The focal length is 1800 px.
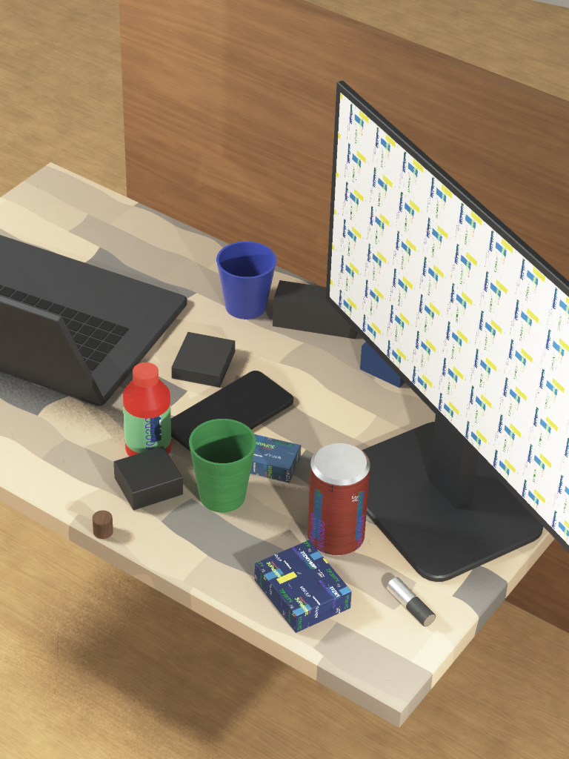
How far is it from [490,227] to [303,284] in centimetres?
56.5

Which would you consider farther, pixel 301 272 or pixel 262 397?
pixel 301 272

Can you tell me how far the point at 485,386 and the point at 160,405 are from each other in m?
0.40

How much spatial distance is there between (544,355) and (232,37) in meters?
0.91

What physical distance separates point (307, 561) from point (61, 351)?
388 mm

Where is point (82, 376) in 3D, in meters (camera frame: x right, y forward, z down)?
(-0.242, 2.163, -0.004)

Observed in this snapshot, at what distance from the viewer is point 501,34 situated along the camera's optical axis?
411.4 centimetres

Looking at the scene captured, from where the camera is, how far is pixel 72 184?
8.454ft

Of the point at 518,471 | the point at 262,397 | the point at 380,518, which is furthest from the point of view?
the point at 262,397

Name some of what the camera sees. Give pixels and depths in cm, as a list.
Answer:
- box (302,585): 198.1 cm
- cylinder (102,524): 205.0 cm

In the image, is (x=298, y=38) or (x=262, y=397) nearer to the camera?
(x=262, y=397)

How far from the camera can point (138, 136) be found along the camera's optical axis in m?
2.75

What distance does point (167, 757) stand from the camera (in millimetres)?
2604

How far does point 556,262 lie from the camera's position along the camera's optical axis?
2395 millimetres

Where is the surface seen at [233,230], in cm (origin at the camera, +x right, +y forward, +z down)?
(-7.8, 274.4, -22.6)

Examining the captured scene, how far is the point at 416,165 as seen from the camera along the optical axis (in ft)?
6.22

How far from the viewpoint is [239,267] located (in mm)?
2378

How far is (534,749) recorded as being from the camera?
8.628 ft
